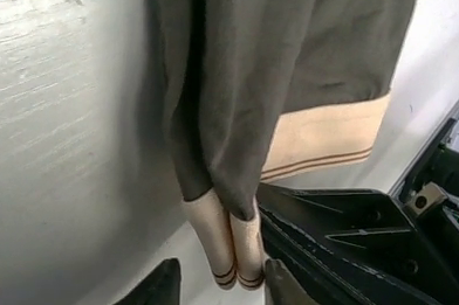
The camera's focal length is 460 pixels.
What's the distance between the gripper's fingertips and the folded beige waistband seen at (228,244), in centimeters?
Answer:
around 0.7 centimeters
